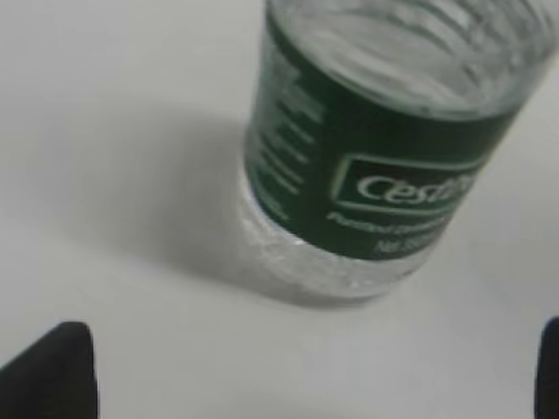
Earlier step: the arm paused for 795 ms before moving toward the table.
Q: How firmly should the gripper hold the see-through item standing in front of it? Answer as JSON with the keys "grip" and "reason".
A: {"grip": "gentle but secure", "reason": "thin clear plastic can dent if squeezed too hard"}
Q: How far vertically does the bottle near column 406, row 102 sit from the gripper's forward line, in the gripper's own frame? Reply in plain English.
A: Move 0.046 meters up.
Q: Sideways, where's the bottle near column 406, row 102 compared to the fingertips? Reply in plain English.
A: Something like 0.015 meters right.
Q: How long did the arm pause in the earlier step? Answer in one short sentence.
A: The arm paused for 795 ms.
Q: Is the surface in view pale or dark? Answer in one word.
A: Pale
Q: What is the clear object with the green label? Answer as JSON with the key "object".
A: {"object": "plastic water bottle"}
